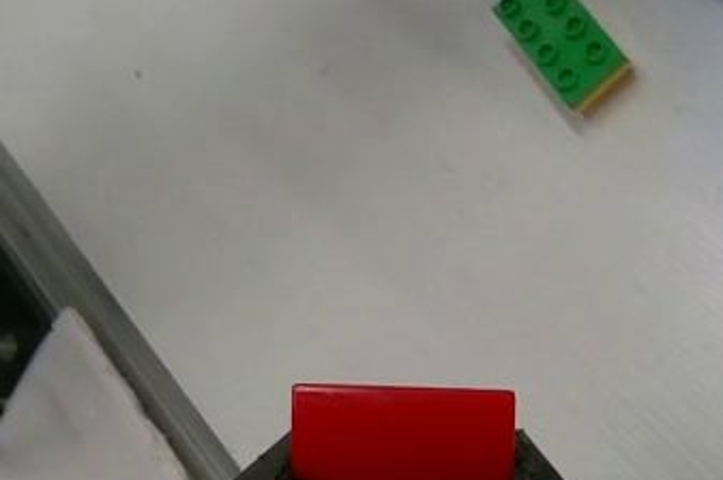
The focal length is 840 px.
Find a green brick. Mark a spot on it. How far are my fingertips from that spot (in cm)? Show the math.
Where the fingertips would meet: pixel (411, 447), depth ≈ 14.9 cm
Green brick: pixel (554, 28), depth ≈ 36.9 cm
Ahead = object depth − fingertip depth = 36.9 − 14.9 = 22.0 cm
Right of the fingertips ≈ 5.4 cm
Down from the fingertips ≈ -16.0 cm
Total distance = √(ahead² + right² + down²) = √(22.0² + 5.4² + (-16.0)²) = 27.7 cm
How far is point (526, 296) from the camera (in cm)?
40.0
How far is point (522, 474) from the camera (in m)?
0.12
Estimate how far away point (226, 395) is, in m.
0.50
